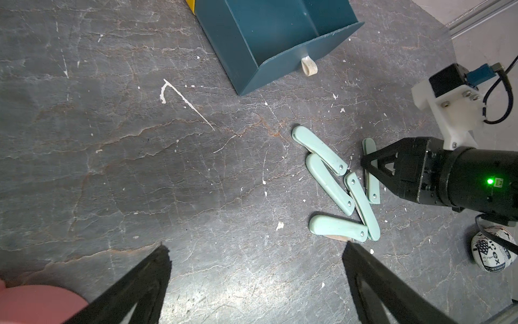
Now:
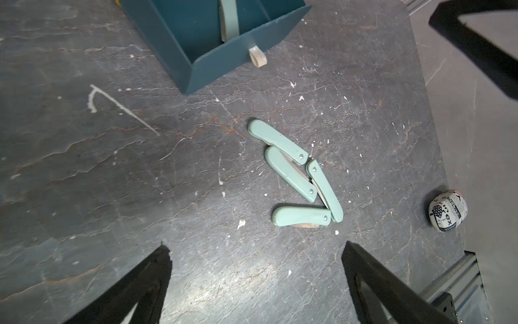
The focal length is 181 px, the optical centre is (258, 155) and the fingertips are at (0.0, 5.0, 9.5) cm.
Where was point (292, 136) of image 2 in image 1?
[332, 146]
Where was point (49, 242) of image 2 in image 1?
[117, 214]
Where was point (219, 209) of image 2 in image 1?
[261, 208]
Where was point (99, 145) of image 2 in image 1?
[165, 133]
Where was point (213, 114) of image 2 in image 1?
[261, 116]
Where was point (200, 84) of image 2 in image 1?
[255, 87]
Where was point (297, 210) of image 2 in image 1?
[334, 221]
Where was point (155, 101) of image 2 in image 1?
[214, 99]
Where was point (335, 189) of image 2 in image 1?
[372, 206]
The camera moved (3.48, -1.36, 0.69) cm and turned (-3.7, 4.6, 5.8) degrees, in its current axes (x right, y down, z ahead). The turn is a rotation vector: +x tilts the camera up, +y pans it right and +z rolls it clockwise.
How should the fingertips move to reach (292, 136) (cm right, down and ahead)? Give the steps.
In image 1: (332, 146)
Lens distortion: small
Without the rotation = (332, 146) rotated by (3.7, -4.6, -5.8) degrees = (314, 128)
Shift in x = 314 - 292 = 22 px
Pixels from centre = 314 - 258 = 56 px
Depth = (focal length * move right - pixels from centre * move ahead) / shift = (181 * 3.48 - 56 * 0.69) / 22 = (629.88 - 38.64) / 22 = 591.24 / 22 = 26.9 cm
Right of the camera ≈ 5.1 cm
Down from the camera ≈ -2.6 cm
Offset = (right, down, depth) - fingertips = (5.1, -2.6, 26.9) - (0.0, 5.0, 9.5) = (5.1, -7.6, 17.4) cm
Between the fingers? no
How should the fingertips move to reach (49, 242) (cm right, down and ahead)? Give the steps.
In image 1: (117, 214)
Lens distortion: small
Without the rotation = (117, 214) rotated by (3.7, -4.6, -5.8) degrees = (102, 220)
Shift in x = 102 - 49 = 53 px
Pixels from centre = 102 - 258 = -156 px
Depth = (focal length * move right - pixels from centre * move ahead) / shift = (181 * 3.48 - (-156) * 0.69) / 53 = (629.88 - (-107.64)) / 53 = 737.52 / 53 = 13.9 cm
Right of the camera ≈ -16.0 cm
Down from the camera ≈ 6.3 cm
Offset = (right, down, depth) - fingertips = (-16.0, 6.3, 13.9) - (0.0, 5.0, 9.5) = (-16.0, 1.3, 4.4) cm
Between the fingers? no
